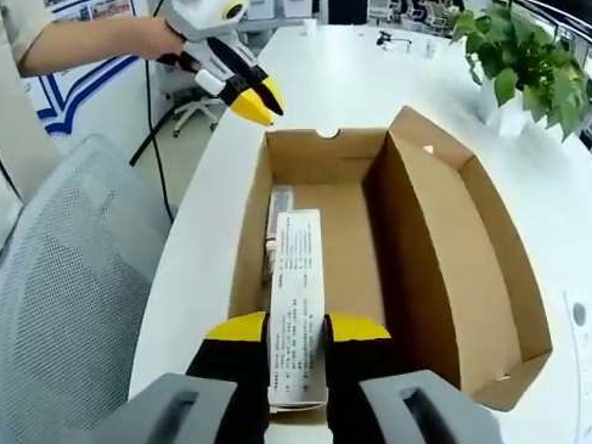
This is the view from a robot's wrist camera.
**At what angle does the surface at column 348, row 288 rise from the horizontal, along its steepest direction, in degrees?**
1

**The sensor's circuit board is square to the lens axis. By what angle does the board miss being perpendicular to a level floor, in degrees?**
53

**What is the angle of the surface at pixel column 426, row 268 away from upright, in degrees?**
7

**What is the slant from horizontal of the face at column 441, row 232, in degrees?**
30

